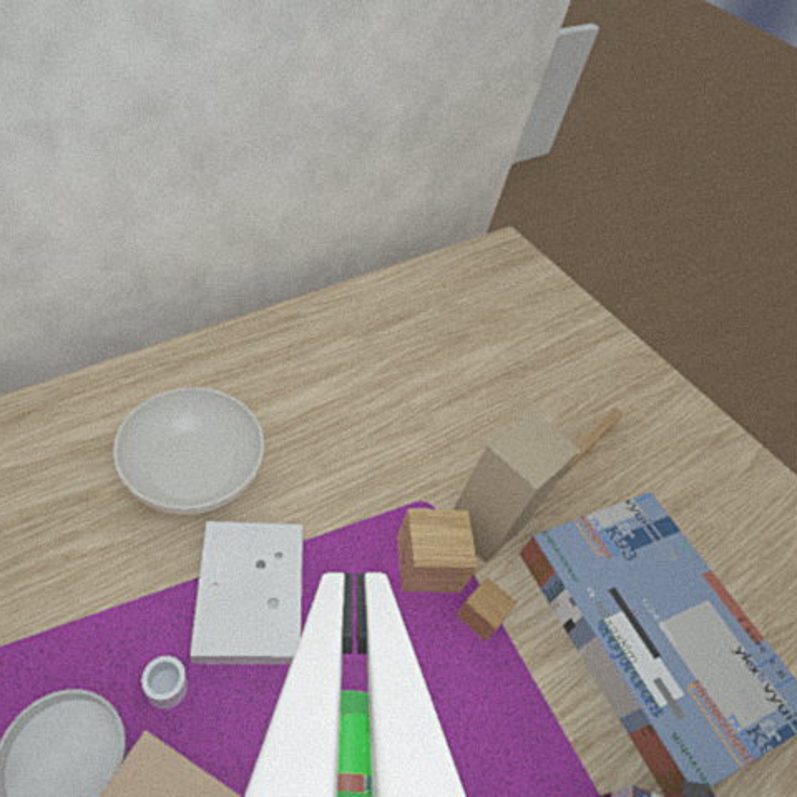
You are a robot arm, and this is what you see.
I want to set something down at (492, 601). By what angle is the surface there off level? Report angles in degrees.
0
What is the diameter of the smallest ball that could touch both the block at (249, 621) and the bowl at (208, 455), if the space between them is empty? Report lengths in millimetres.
9
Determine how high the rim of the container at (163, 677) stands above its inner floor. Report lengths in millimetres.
22
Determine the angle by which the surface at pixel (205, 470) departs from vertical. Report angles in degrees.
90
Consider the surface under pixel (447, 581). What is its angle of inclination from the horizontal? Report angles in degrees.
90
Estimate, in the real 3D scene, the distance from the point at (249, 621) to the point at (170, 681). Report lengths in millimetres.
73
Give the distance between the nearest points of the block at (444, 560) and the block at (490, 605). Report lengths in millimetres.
9
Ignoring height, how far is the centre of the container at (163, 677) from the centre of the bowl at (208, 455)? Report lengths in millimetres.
203
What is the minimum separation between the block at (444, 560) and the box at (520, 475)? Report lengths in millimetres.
5
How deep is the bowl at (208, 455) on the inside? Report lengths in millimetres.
35
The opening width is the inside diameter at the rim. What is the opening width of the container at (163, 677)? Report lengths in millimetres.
23
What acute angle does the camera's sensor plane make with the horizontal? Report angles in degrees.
40
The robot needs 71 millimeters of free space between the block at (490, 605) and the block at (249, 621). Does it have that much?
Yes
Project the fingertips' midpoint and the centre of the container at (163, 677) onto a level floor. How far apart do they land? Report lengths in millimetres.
115
